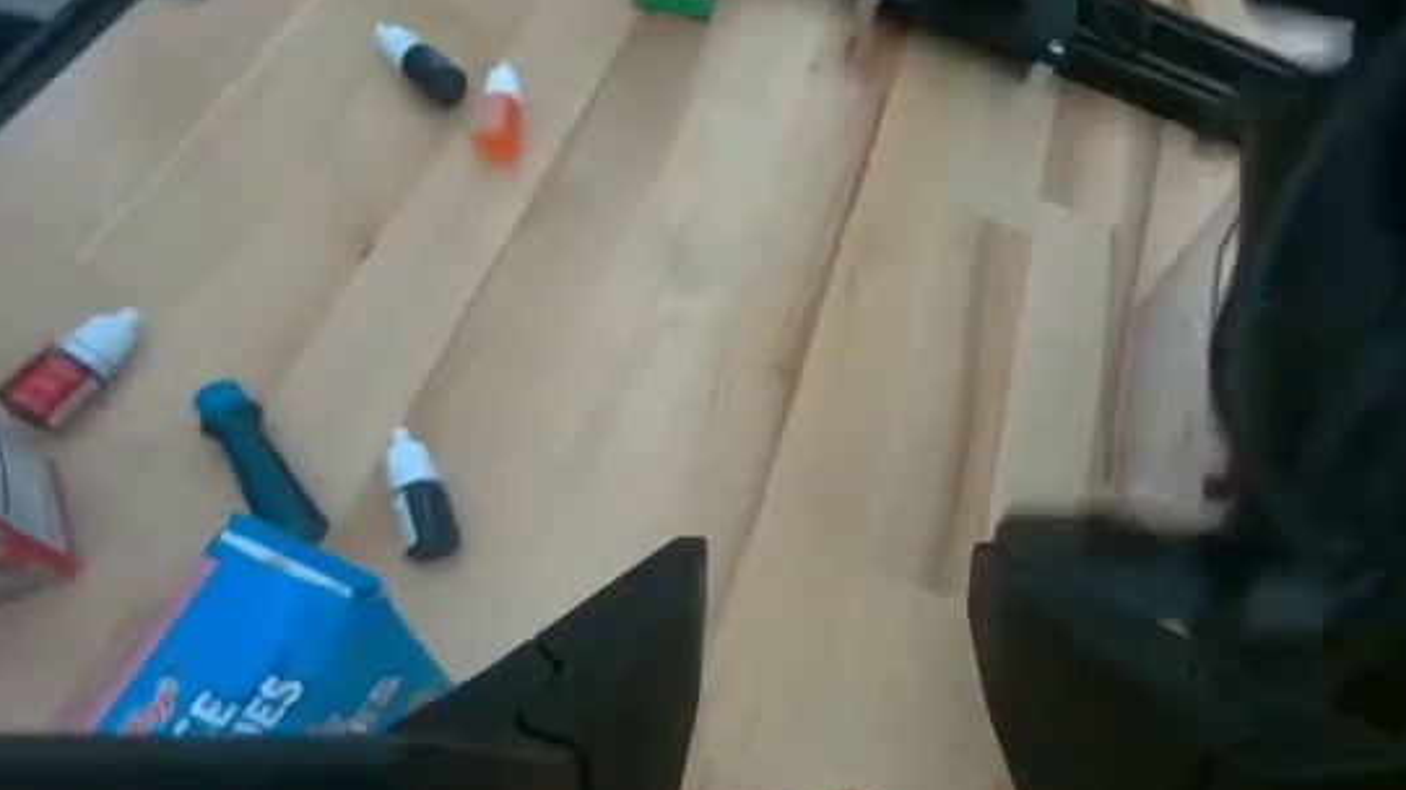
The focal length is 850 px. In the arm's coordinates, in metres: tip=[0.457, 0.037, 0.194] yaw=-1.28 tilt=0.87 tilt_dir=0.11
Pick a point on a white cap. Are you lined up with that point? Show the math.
White cap: pixel (102, 339)
Spot straight below the gripper: (678, 756)
Error right in the picture: about -0.210 m
Error up in the picture: about 0.128 m
Picture right, in the arm's axes = (cos(yaw), sin(yaw)) = (cos(-1.28), sin(-1.28)) = (0.287, -0.958)
Picture up, in the arm's axes = (-sin(yaw), cos(yaw)) = (0.958, 0.287)
Move = error right * picture right + error up * picture up = -0.210 * (0.287, -0.958) + 0.128 * (0.958, 0.287) = (0.062, 0.238) m
Goal = tip + move = (0.457, 0.037) + (0.062, 0.238) = (0.519, 0.275) m
Length of the move = sqrt(0.062^2 + 0.238^2) = 0.246 m
Lined up (within 0.02 m)? 0.246 >= 0.02, so no
